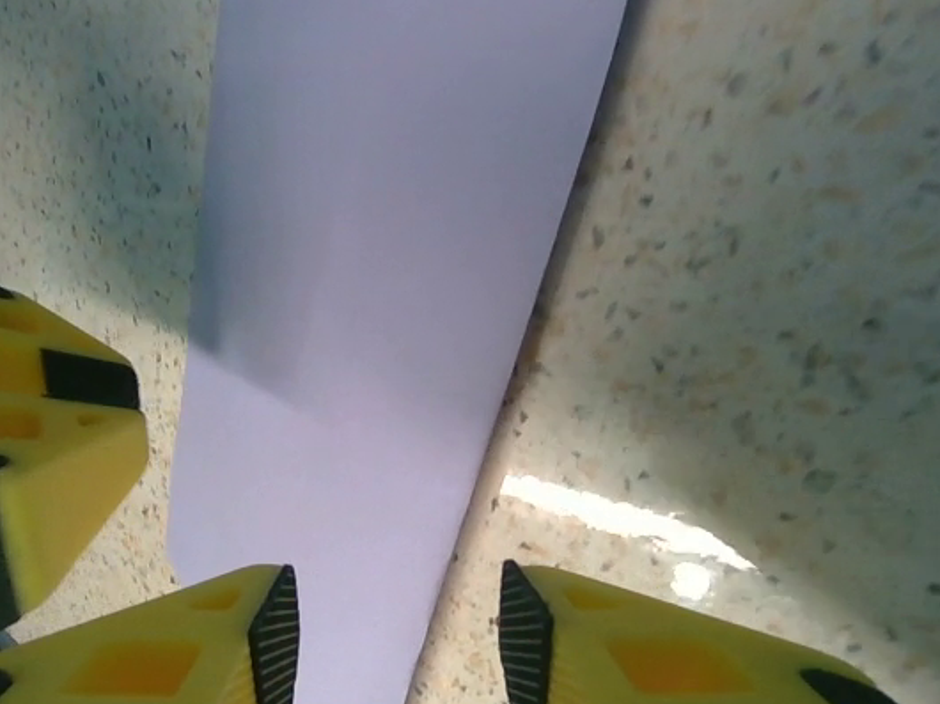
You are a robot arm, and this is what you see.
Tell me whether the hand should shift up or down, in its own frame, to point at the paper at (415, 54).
Up
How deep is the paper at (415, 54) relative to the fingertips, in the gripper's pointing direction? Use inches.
Around 2.5 inches
